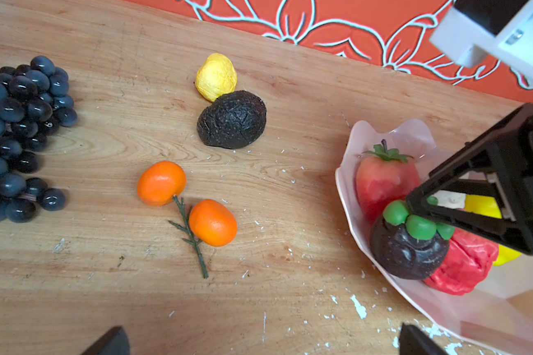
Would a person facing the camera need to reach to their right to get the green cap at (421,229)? no
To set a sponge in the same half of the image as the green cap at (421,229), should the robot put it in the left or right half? right
